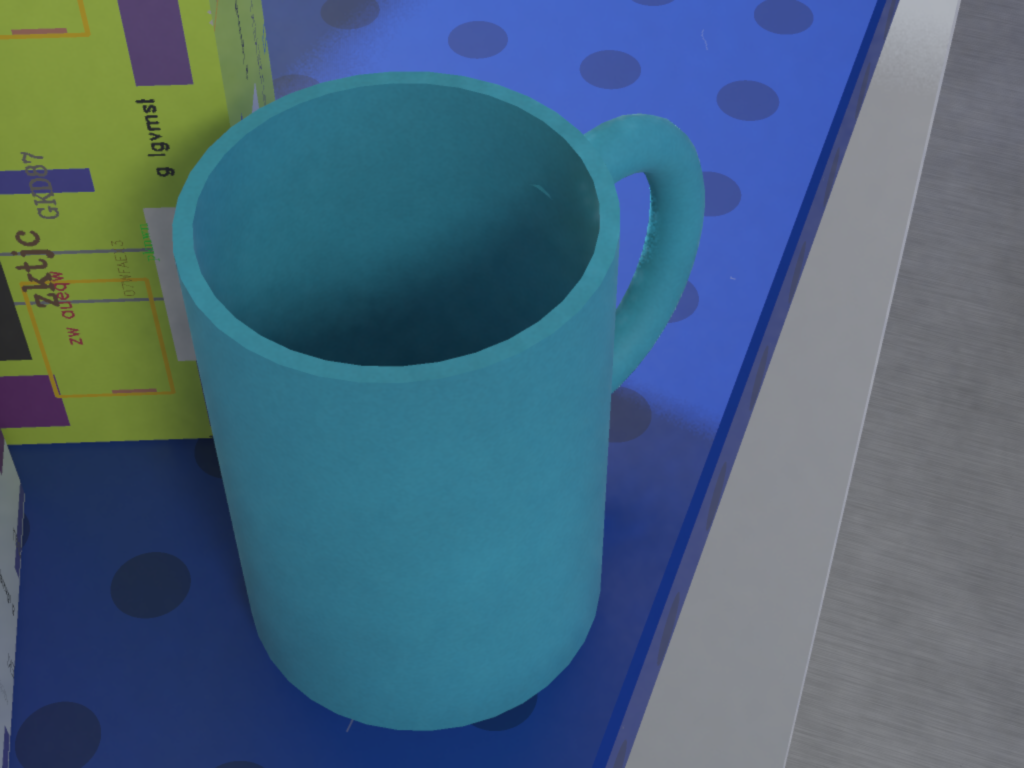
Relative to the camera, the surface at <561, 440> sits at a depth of 264 mm.
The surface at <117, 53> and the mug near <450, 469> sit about 88 mm from each other.
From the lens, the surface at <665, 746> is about 1057 mm away.
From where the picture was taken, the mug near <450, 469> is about 253 mm away.
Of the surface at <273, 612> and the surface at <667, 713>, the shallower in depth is the surface at <273, 612>.
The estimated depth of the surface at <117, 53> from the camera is 278 mm.
